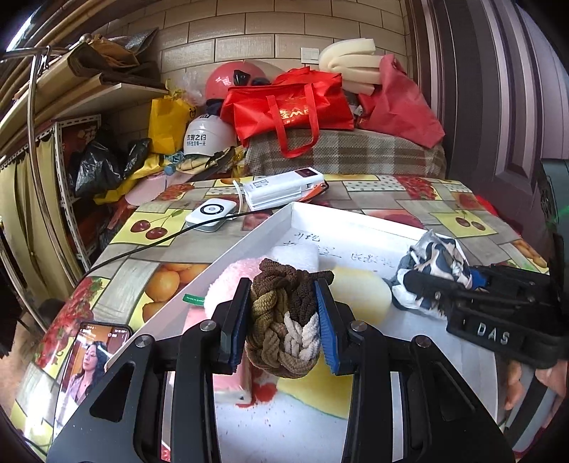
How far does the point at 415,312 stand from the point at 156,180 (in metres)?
0.797

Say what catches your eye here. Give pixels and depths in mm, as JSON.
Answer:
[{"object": "white box", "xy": [261, 235], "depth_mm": 250}, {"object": "braided hair scrunchie", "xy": [284, 320], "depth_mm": 97}, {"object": "red tote bag", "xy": [288, 102], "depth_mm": 569}, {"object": "fruit-print tablecloth", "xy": [444, 202], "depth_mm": 425}]

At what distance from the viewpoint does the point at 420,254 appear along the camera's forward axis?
5.91 inches

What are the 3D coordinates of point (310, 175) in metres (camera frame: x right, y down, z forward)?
(0.054, -0.106, 0.393)

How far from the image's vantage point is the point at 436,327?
0.157m

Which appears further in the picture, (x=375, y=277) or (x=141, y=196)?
(x=141, y=196)

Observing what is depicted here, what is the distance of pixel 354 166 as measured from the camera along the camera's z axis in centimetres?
66.0

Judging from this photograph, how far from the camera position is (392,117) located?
575 mm

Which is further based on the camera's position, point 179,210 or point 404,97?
point 404,97

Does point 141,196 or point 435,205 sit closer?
point 435,205

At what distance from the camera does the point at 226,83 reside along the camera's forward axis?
609mm

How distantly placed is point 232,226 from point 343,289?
0.210 metres

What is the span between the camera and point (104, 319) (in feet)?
0.517

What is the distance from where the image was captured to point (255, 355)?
90 mm

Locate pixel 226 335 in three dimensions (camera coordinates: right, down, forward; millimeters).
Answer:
(-20, 37, 72)

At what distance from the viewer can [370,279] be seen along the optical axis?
0.185m

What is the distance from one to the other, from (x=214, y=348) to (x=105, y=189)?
0.886 metres

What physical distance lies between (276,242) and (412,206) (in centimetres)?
32.1
